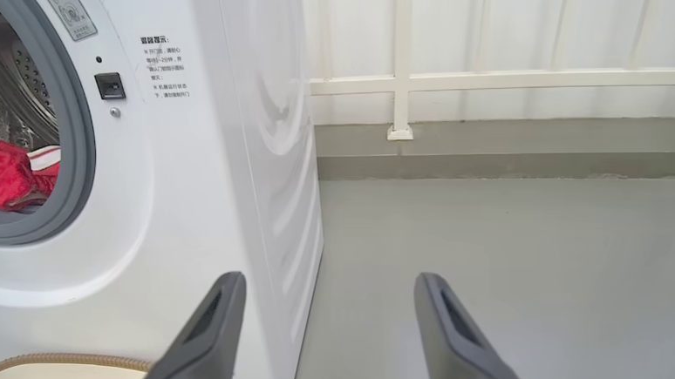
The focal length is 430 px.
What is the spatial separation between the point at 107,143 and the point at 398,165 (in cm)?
89.6

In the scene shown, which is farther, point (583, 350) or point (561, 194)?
point (561, 194)

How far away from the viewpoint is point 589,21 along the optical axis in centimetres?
119.7

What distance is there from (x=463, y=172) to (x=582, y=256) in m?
0.406

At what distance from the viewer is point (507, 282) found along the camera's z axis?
79.9 cm

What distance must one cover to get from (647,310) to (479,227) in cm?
35.0

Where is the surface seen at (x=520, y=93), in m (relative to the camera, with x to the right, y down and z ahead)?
(0.529, -0.274, 1.318)

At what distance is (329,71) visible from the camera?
4.165 feet

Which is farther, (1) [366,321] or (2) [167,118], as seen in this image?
(1) [366,321]

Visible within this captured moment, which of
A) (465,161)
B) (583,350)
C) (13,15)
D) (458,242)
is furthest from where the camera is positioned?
(465,161)

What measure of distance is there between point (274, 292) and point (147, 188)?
19.2cm

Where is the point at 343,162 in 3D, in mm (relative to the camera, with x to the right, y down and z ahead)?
(13, -72, 1216)

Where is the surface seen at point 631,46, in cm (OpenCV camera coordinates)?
(78.1, -37.7, 121.7)

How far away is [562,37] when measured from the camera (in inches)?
46.65

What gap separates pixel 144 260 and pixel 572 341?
640mm

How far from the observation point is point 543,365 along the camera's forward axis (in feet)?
2.045

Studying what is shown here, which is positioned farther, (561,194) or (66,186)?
(561,194)

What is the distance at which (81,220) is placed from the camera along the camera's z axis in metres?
0.429

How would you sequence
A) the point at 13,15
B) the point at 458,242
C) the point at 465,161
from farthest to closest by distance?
the point at 465,161 > the point at 458,242 > the point at 13,15

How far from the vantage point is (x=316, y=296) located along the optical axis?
2.581ft

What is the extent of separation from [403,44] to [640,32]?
2.030 feet

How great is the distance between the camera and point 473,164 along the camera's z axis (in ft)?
3.868

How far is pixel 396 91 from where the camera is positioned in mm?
1242
